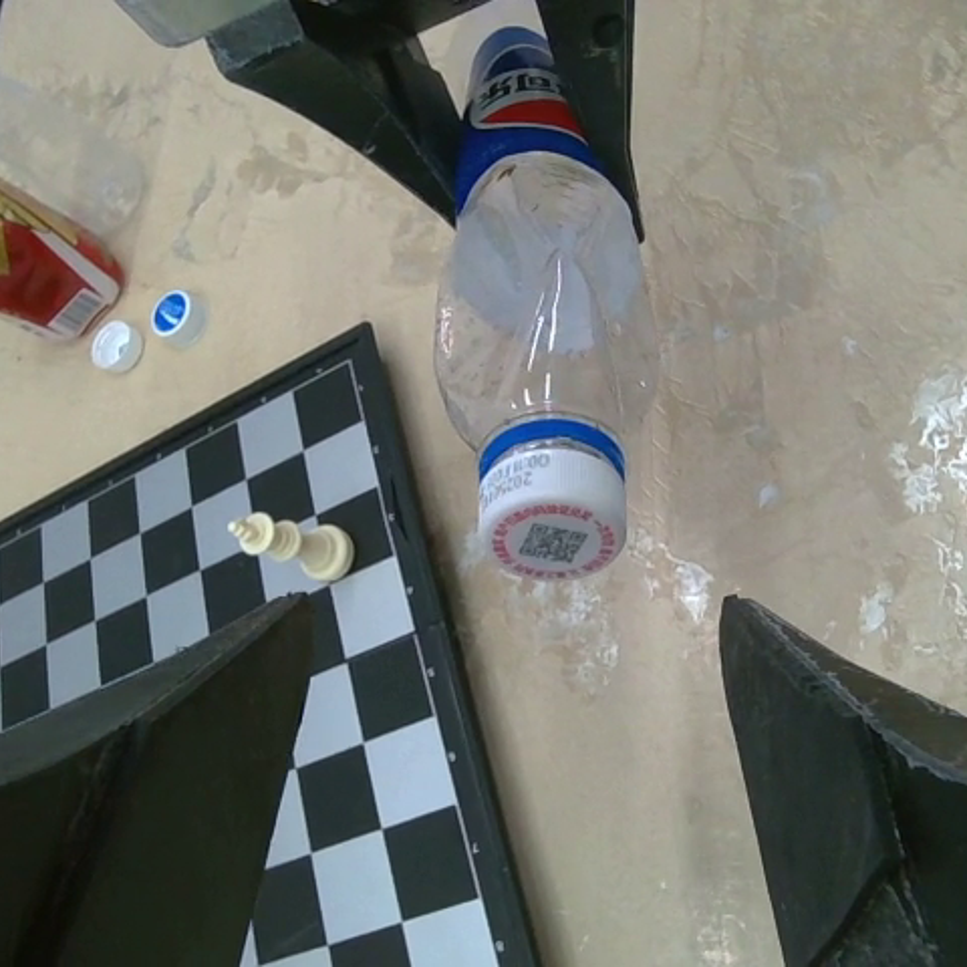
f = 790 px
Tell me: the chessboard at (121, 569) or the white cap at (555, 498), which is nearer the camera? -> The white cap
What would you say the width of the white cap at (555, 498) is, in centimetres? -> 2.8 cm
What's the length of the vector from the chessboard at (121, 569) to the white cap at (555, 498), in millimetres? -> 349 mm
